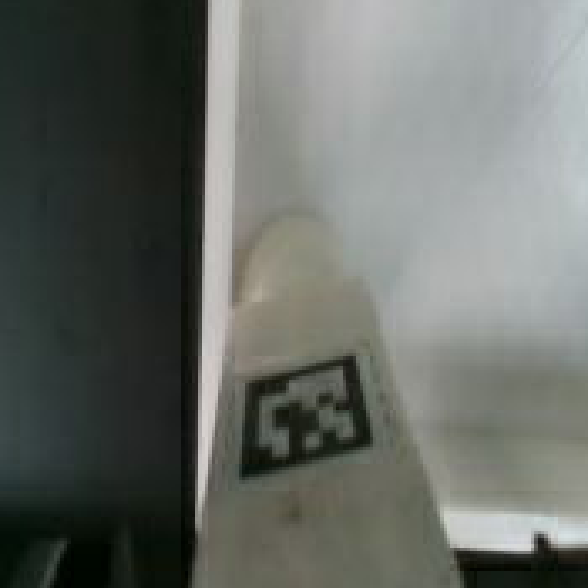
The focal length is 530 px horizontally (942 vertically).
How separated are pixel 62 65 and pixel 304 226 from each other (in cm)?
6.6

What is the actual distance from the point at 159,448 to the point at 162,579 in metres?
0.026

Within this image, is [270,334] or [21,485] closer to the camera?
[270,334]

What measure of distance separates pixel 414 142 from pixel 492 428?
0.057 m

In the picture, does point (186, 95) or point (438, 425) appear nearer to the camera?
point (186, 95)

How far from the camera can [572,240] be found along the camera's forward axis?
6.04 inches

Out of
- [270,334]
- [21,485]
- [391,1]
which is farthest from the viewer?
[21,485]

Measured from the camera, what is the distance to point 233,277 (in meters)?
0.147

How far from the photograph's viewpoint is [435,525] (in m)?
0.068

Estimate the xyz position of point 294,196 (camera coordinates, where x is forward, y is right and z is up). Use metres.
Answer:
(0.145, 0.000, 0.015)

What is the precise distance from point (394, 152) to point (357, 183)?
1.1 cm

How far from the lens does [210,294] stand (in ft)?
0.396

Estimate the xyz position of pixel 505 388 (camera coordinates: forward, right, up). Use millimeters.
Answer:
(161, 64, -16)

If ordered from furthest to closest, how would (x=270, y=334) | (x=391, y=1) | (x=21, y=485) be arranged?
(x=21, y=485), (x=391, y=1), (x=270, y=334)

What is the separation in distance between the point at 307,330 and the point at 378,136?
0.163 feet

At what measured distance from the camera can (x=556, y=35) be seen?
142 millimetres

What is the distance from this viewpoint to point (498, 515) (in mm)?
139

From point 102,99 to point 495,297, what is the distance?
0.373 ft

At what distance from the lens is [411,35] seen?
0.455ft

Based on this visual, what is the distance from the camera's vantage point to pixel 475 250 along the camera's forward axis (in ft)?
0.498

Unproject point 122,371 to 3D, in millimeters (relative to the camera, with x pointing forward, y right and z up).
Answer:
(154, -50, -13)

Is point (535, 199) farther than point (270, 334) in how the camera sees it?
Yes

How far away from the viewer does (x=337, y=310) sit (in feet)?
0.365
